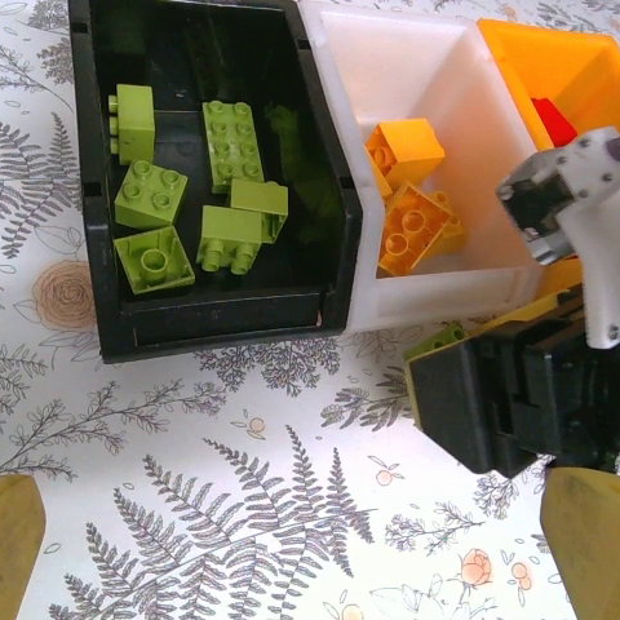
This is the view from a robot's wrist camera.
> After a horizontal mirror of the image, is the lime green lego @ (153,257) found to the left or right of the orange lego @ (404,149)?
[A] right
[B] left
[A] right
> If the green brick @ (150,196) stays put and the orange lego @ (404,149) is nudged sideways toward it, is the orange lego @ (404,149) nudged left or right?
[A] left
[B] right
[A] left
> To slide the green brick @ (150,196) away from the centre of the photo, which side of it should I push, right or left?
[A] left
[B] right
[B] right
